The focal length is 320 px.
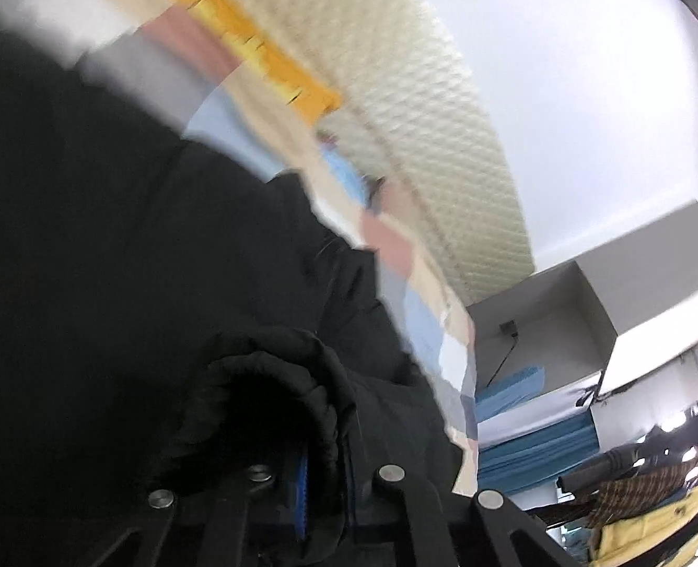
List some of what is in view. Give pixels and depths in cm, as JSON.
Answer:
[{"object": "large black padded jacket", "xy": [85, 255], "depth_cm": 12.4}]

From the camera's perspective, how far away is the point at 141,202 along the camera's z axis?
169mm

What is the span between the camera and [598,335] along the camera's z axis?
1229 mm

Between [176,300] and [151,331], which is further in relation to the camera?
[176,300]

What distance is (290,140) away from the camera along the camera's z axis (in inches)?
20.75

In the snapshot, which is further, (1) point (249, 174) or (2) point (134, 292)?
(1) point (249, 174)

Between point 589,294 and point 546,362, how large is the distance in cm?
43.4

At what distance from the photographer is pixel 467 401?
1042 millimetres

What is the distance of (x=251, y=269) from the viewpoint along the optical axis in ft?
0.812

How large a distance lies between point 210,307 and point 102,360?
0.088 metres

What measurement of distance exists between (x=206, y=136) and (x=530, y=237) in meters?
1.242

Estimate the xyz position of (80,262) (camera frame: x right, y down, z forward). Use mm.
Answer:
(-134, -16, 120)

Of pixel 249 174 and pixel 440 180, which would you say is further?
pixel 440 180

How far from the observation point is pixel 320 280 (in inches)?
13.85

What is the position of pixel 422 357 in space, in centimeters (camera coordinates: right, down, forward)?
(18.7, 18.3, 77.4)

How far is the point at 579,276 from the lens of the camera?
1.282m

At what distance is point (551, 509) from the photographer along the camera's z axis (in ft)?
3.337

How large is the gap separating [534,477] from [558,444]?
0.279 m
